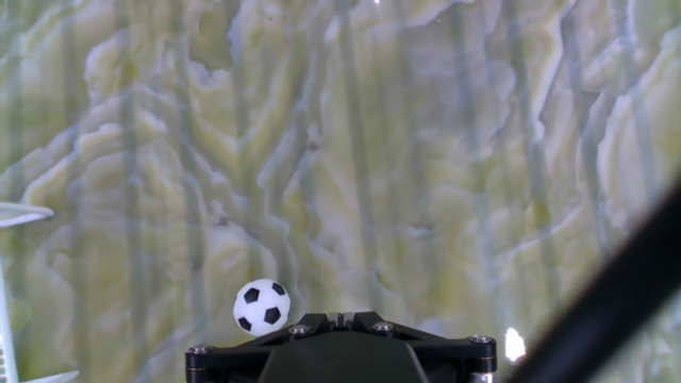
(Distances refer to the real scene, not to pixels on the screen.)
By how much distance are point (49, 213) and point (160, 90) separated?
113 millimetres

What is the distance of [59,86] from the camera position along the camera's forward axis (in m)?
0.345

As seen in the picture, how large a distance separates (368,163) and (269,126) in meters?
0.075

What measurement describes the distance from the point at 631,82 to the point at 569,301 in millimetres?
162

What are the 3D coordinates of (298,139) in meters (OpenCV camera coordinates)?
(-0.033, -0.041, 0.339)

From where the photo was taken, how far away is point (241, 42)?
13.67 inches

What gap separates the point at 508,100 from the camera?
1.121 feet

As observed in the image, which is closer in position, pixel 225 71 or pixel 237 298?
pixel 237 298

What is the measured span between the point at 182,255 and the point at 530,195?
0.243 m

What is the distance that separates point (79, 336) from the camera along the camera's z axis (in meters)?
0.324

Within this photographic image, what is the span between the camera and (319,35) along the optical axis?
0.347 m

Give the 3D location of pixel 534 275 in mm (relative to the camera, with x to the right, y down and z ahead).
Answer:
(129, 52, 327)

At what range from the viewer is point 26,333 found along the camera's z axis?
1.063 ft

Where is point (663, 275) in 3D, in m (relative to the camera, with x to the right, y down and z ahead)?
(0.217, 0.052, 0.327)

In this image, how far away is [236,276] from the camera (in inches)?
12.92

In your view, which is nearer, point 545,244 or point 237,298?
point 237,298

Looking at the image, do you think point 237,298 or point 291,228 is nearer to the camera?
point 237,298

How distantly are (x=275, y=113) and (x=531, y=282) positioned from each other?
0.695 ft

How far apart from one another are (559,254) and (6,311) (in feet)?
1.218

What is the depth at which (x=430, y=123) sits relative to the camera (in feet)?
1.113

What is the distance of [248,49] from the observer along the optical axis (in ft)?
1.137
